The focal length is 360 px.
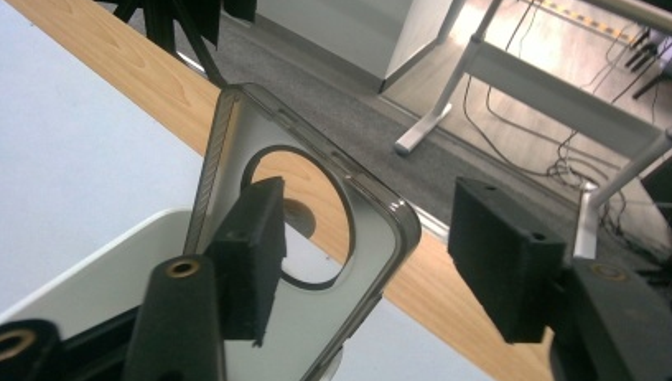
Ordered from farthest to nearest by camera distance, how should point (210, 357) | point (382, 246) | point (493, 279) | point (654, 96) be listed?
point (654, 96), point (382, 246), point (493, 279), point (210, 357)

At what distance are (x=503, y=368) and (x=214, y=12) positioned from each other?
1.361 metres

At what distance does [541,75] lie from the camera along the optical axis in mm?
1330

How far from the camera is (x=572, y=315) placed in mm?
64

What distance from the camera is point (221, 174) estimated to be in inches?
5.40

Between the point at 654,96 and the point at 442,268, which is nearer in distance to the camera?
the point at 442,268

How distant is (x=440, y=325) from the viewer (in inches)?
11.16

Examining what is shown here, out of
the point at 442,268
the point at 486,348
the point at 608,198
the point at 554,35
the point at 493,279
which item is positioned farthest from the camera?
the point at 554,35

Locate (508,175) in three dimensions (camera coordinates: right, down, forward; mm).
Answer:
(726, -63, 1508)

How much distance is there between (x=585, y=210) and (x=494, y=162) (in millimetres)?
396

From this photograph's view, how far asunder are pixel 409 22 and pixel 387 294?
1.432 metres

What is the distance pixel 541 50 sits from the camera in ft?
8.377

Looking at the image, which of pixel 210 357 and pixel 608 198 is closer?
pixel 210 357

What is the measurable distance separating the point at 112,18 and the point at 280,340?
492mm

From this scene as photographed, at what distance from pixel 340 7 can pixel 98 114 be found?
141.8 cm

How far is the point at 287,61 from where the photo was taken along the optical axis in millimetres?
1655

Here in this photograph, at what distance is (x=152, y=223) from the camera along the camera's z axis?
0.495 ft

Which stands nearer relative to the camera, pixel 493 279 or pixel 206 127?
pixel 493 279

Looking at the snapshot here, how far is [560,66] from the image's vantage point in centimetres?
243.0

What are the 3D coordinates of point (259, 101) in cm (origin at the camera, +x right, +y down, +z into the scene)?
(-2.5, -2.9, 11.5)

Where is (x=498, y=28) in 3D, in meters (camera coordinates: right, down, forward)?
(1.072, -1.068, 2.346)

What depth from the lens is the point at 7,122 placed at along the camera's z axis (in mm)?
284

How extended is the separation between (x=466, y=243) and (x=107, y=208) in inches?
10.10
